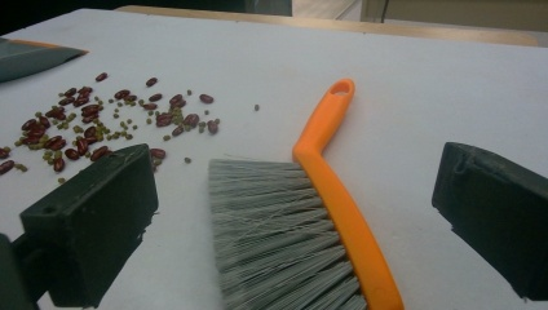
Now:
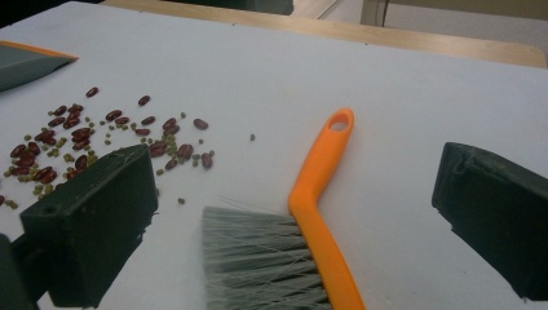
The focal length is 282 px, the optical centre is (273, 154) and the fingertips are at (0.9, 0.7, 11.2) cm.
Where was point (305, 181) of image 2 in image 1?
[310, 135]
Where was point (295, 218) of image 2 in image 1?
[301, 165]
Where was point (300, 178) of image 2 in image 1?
[304, 134]
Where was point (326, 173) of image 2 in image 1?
[330, 129]
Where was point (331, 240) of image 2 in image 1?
[337, 180]
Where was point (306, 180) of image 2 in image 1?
[311, 134]
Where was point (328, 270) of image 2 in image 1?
[336, 204]
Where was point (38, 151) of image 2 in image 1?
[48, 125]
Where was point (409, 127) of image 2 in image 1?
[407, 94]
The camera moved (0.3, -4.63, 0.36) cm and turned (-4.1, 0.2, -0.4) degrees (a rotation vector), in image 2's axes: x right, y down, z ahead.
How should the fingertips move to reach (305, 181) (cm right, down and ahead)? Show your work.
In image 1: (310, 135)
Lens distortion: small
Corrected for the turn = (310, 135) rotated by (4.1, -0.2, 0.4) degrees = (309, 115)
Parallax in y = 115 - 181 = -66 px
Pixels from centre = 115 - 154 = -39 px
Depth = (focal length * move down - pixels from centre * move ahead) / parallax = (282 * (-4.63) - (-39) * 0.36) / (-66) = (-1305.66 - (-14.04)) / (-66) = -1291.62 / (-66) = 19.6 cm
Right of the camera = (x - centre x) * depth / focal length = (305 - 273) * 19.6 / 282 = 2.2 cm
Down from the camera = (y - centre y) * depth / focal length = (181 - 154) * 19.6 / 282 = 1.9 cm
Offset = (right, down, depth) - fingertips = (2.2, 1.9, 19.6) - (0.9, 0.7, 11.2) = (1.3, 1.2, 8.4) cm
Between the fingers? no
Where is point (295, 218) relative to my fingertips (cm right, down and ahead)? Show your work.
In image 1: (301, 165)
Lens distortion: small
Corrected for the turn = (301, 165) rotated by (4.1, -0.2, 0.4) degrees = (300, 145)
Parallax in y = 145 - 218 = -73 px
Pixels from centre = 145 - 154 = -9 px
Depth = (focal length * move down - pixels from centre * move ahead) / parallax = (282 * (-4.63) - (-9) * 0.36) / (-73) = (-1305.66 - (-3.24)) / (-73) = -1302.42 / (-73) = 17.8 cm
Right of the camera = (x - centre x) * depth / focal length = (295 - 273) * 17.8 / 282 = 1.4 cm
Down from the camera = (y - centre y) * depth / focal length = (218 - 154) * 17.8 / 282 = 4.0 cm
Offset = (right, down, depth) - fingertips = (1.4, 4.0, 17.8) - (0.9, 0.7, 11.2) = (0.5, 3.3, 6.6) cm
Between the fingers? no
